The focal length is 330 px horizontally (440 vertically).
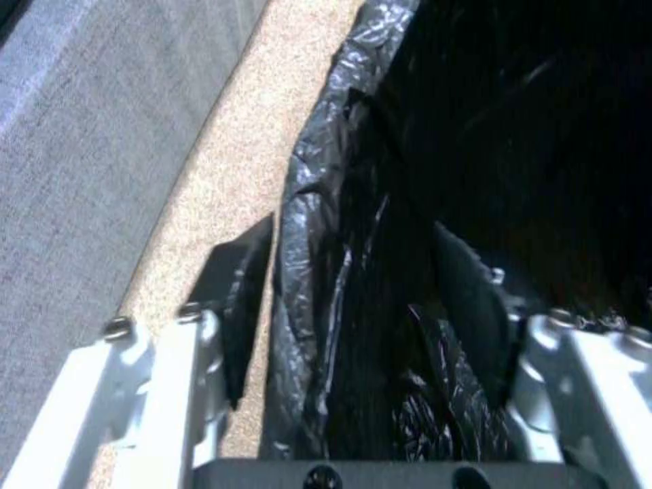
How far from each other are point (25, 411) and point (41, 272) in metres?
0.10

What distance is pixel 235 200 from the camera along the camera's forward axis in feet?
1.30

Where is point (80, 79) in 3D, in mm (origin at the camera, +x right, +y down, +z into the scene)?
(-194, -98, 262)

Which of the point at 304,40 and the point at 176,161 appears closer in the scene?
the point at 176,161

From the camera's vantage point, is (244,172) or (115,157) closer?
(115,157)

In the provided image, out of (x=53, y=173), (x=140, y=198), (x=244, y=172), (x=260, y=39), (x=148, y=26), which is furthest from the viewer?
(x=260, y=39)

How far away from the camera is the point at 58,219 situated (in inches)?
10.88

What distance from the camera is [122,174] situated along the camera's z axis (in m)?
0.33

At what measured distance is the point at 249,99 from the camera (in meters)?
0.44

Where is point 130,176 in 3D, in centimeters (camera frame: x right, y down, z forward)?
(-19.7, -5.2, 33.6)

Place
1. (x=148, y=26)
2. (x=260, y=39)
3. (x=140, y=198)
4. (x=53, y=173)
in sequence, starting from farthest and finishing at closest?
(x=260, y=39)
(x=140, y=198)
(x=148, y=26)
(x=53, y=173)

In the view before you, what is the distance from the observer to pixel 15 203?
9.55 inches

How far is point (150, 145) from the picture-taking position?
13.80 inches

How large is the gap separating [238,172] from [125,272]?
0.15 m

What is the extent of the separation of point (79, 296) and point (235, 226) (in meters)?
0.16

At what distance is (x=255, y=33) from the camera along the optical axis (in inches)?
18.47

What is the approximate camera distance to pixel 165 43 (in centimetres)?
32.9

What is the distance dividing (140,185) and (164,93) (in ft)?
0.25

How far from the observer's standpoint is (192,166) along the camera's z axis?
414 mm

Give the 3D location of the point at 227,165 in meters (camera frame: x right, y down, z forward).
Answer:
(-0.121, -0.073, 0.411)

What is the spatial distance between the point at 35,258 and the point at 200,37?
0.23 metres

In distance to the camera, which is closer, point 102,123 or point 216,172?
point 102,123

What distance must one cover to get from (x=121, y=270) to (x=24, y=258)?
101 millimetres
